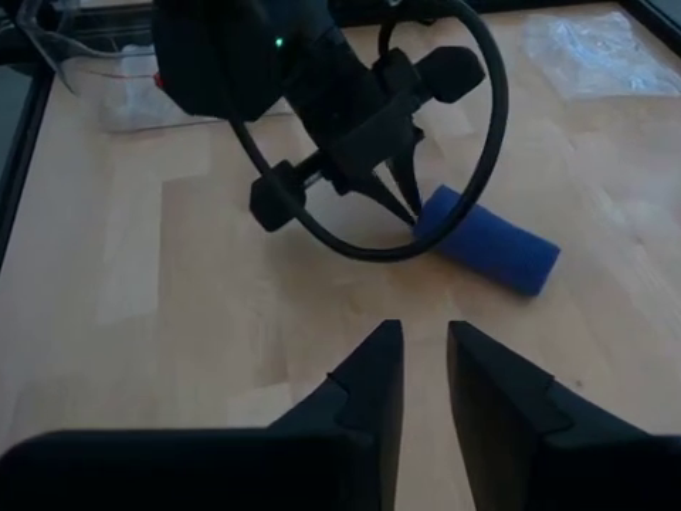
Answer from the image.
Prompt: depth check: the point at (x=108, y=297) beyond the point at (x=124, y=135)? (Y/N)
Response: N

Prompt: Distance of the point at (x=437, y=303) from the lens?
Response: The point at (x=437, y=303) sits about 0.338 m away.

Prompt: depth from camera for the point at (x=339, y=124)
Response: Around 0.286 m.

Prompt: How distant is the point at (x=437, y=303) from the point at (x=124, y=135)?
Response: Around 0.342 m.

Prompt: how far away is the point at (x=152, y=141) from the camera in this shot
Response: Roughly 0.457 m.

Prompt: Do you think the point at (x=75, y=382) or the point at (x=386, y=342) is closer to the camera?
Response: The closer one is the point at (x=386, y=342).

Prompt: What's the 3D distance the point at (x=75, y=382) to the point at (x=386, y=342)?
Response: The distance is about 0.299 m.

